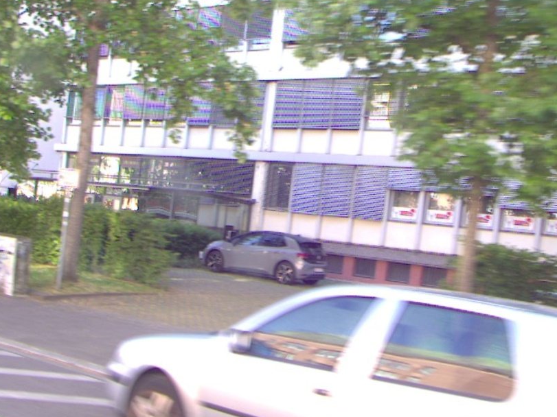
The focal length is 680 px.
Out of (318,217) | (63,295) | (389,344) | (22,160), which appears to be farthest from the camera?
(318,217)

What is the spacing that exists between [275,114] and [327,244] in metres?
5.88

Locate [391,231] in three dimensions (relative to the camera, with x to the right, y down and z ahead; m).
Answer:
(4.34, 0.83, 25.47)

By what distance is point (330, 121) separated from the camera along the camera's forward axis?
90.0ft

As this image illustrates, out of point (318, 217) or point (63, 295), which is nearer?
point (63, 295)

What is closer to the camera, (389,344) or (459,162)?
(389,344)

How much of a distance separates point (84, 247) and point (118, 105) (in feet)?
61.3

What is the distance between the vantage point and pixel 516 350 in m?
3.18

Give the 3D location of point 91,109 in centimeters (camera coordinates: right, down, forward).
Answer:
(-379, -193, 1442)

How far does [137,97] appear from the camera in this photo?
33.9m

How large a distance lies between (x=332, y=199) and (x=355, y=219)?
1.25m

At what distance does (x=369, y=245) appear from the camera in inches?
1018

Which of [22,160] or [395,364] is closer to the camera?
[395,364]

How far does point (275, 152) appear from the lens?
93.8ft

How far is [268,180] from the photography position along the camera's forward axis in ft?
95.1

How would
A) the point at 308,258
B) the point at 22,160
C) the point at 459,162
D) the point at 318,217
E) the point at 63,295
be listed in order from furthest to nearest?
1. the point at 318,217
2. the point at 308,258
3. the point at 22,160
4. the point at 63,295
5. the point at 459,162

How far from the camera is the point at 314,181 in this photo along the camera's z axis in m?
27.5

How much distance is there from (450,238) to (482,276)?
11694mm

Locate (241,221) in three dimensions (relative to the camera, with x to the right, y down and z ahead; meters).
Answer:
(-1.55, 0.58, 29.49)

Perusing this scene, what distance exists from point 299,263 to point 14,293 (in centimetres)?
987

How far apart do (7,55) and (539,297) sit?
12.4 metres

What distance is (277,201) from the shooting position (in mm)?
30061

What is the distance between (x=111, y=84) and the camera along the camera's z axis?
3518 centimetres
